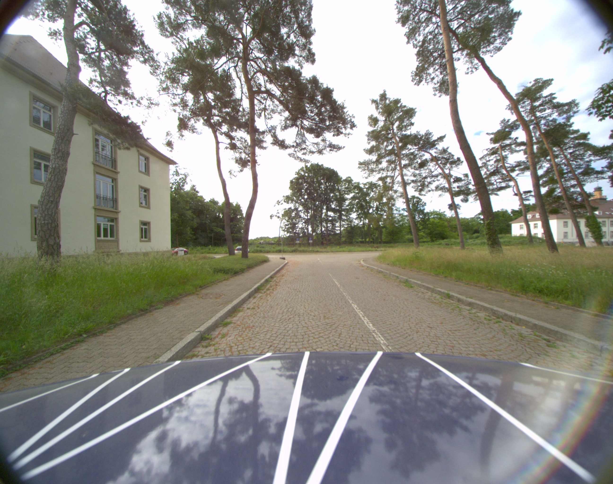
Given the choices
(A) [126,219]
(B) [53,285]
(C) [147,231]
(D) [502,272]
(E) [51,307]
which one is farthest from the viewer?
(C) [147,231]

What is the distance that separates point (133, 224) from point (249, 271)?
1596cm

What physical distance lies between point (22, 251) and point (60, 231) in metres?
2.31

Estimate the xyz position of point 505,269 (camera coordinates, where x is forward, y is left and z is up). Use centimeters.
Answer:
(767, -704, -88)

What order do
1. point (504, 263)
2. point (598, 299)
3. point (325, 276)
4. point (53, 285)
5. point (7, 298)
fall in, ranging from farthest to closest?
1. point (325, 276)
2. point (504, 263)
3. point (598, 299)
4. point (53, 285)
5. point (7, 298)

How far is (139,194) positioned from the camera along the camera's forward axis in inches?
847

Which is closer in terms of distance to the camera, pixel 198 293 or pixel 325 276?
pixel 198 293

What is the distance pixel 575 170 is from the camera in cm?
3466

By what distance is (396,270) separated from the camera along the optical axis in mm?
12396

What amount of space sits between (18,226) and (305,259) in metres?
20.3

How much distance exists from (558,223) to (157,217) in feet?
384

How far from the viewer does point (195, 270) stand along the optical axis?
8097 millimetres

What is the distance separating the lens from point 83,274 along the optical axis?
16.4 ft

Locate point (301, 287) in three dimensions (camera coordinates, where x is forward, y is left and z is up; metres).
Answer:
(8.58, 0.24, -1.73)

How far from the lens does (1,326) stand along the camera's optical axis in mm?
3181

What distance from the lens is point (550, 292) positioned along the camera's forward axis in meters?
5.29

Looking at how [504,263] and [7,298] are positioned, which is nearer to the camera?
[7,298]

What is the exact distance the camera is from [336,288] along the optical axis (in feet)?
27.3

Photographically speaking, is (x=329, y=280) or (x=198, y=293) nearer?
(x=198, y=293)

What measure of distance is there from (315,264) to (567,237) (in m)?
108

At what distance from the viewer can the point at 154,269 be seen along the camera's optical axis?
6.40 meters

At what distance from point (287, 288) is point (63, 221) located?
1756cm

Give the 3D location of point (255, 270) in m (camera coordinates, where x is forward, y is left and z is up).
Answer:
(13.59, 3.29, -1.65)
